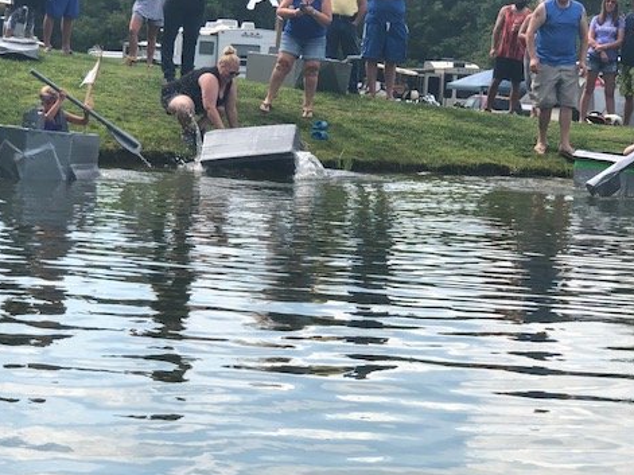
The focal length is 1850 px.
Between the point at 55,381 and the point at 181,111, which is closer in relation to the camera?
the point at 55,381

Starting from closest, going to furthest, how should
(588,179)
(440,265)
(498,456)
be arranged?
(498,456) < (440,265) < (588,179)

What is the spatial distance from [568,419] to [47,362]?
6.13 ft

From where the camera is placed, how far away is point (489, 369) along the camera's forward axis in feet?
22.4

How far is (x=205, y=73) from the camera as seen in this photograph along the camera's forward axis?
64.9 feet

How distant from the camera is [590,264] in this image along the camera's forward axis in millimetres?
11265

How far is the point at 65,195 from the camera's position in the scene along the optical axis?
48.7 ft

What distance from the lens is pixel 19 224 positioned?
12.1 m

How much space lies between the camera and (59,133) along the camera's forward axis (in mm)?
15953

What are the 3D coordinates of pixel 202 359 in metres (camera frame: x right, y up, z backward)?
(-0.42, -0.45, -6.74)

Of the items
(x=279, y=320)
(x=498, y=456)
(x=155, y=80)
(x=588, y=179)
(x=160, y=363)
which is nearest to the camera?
(x=498, y=456)

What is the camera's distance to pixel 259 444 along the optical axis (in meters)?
5.31

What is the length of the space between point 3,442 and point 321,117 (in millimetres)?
16598

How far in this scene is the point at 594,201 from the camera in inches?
693

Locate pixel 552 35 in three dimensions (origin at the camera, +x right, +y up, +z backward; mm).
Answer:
(2671, 2290, -20994)

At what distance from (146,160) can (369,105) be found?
497 cm

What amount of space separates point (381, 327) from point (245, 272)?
2.06m

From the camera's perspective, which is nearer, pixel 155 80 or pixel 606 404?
pixel 606 404

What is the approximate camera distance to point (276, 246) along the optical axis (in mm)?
11420

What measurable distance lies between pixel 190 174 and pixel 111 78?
4981 millimetres

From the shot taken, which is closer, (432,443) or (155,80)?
(432,443)

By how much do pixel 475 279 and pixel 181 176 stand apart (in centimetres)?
794

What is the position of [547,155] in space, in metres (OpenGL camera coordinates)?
(2.70, 0.96, -21.72)
